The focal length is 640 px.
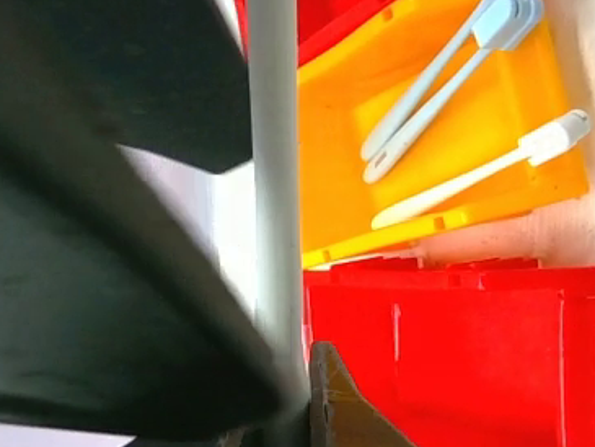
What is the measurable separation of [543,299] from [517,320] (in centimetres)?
2.2

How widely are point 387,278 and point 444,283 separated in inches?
1.52

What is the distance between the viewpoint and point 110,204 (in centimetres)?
4.5

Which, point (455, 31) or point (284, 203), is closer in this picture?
point (284, 203)

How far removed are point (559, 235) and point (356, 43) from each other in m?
0.158

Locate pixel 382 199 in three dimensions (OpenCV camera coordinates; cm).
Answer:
(6.0, -1.6, 45.8)

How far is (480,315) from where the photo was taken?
0.401 m

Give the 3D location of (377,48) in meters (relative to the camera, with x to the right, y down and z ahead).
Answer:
(0.045, -0.098, 0.371)

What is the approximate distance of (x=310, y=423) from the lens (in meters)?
0.093

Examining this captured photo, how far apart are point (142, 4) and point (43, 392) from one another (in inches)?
2.26

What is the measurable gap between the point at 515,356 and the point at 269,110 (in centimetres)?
33.3

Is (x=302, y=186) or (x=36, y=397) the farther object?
(x=302, y=186)

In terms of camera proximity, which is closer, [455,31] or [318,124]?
[455,31]

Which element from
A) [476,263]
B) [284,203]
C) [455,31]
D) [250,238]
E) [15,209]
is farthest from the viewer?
[250,238]

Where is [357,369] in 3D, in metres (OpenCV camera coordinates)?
(0.041, 0.100, 0.432)

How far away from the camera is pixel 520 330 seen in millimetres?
380

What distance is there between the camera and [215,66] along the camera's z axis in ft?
0.322

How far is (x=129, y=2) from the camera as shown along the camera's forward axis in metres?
0.092

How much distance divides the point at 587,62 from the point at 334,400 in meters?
0.306

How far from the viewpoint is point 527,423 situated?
1.236 feet

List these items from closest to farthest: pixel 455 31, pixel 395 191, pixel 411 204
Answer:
pixel 455 31 < pixel 411 204 < pixel 395 191

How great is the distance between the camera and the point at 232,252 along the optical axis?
61.4 centimetres

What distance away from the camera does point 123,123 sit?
10.2 centimetres
